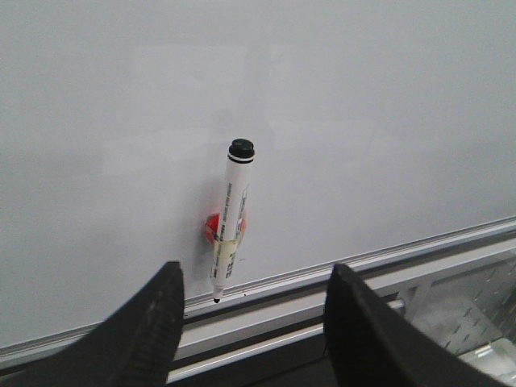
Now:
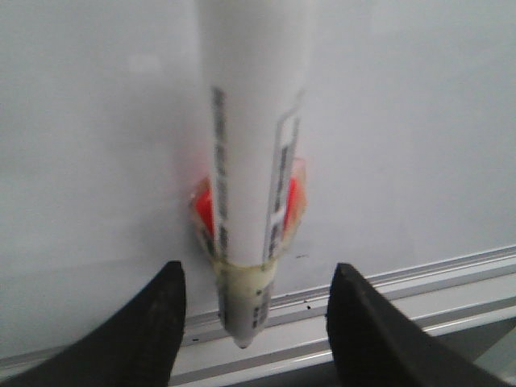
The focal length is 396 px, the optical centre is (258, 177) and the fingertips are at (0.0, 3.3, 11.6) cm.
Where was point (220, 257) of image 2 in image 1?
[220, 238]
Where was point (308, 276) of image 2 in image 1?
[245, 273]
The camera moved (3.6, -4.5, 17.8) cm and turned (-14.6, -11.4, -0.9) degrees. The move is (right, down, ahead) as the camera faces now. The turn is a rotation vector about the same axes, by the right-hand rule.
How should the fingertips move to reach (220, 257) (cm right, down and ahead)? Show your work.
In image 1: (220, 238)
Lens distortion: small
With the camera's turn undone = (220, 238) rotated by (14.6, 11.4, 0.9) degrees = (299, 136)
Disparity in y = 136 - 257 = -121 px
Pixels from centre = 136 - 177 = -41 px
Depth = (focal length * move down - pixels from centre * move ahead) / disparity = (396 * (-4.5) - (-41) * 17.8) / (-121) = (-1782 - (-729.8)) / (-121) = -1052.2 / (-121) = 8.7 cm
Right of the camera = (x - centre x) * depth / focal length = (220 - 258) * 8.7 / 396 = -0.8 cm
Down from the camera = (y - centre y) * depth / focal length = (257 - 177) * 8.7 / 396 = 1.8 cm
From the fingertips = (right, down, depth) - fingertips = (-0.8, 1.8, 8.7) - (0.0, 3.3, 11.6) = (-0.8, -1.5, -2.9) cm
Would closing now pinch that exact spot? no
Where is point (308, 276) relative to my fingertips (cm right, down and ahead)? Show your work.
In image 1: (245, 273)
Lens distortion: small
With the camera's turn undone = (245, 273) rotated by (14.6, 11.4, 0.9) degrees = (323, 171)
Disparity in y = 171 - 276 = -105 px
Pixels from centre = 171 - 177 = -6 px
Depth = (focal length * move down - pixels from centre * move ahead) / disparity = (396 * (-4.5) - (-6) * 17.8) / (-105) = (-1782 - (-106.8)) / (-105) = -1675.2 / (-105) = 16.0 cm
Right of the camera = (x - centre x) * depth / focal length = (308 - 258) * 16.0 / 396 = 2.0 cm
Down from the camera = (y - centre y) * depth / focal length = (276 - 177) * 16.0 / 396 = 4.0 cm
From the fingertips = (right, down, depth) - fingertips = (2.0, 4.0, 16.0) - (0.0, 3.3, 11.6) = (2.0, 0.7, 4.4) cm
Would closing now pinch that exact spot? no
